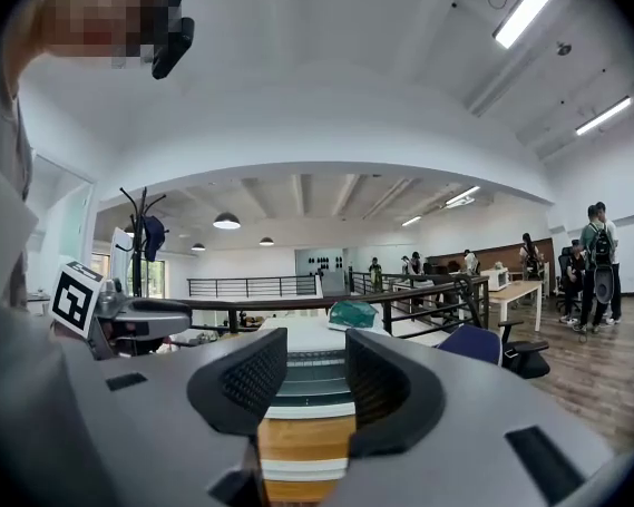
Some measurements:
Query: Compute the depth of the spot at pixel x=304, y=393 in camera coordinates. Tell me briefly.
Result: Depth: 44 cm.
Query: Compute the depth of the spot at pixel x=398, y=149 in camera coordinates. Tell me briefly.
Result: Depth: 139 cm.
Query: Compute the depth of the spot at pixel x=384, y=295 in camera coordinates. Tell me briefly.
Result: Depth: 133 cm.
Query: Compute the depth of the spot at pixel x=302, y=154 in camera coordinates. Tell me briefly.
Result: Depth: 133 cm.
Query: Compute the depth of the spot at pixel x=430, y=114 in camera coordinates. Tell me briefly.
Result: Depth: 149 cm.
Query: Compute the depth of the spot at pixel x=226, y=158 in camera coordinates. Tell me briefly.
Result: Depth: 131 cm.
